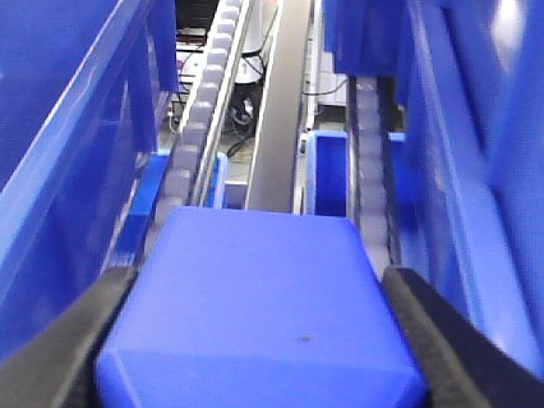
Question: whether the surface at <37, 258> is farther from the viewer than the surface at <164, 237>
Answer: Yes

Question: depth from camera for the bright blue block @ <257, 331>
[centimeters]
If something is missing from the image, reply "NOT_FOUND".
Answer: Around 8.8 centimetres.

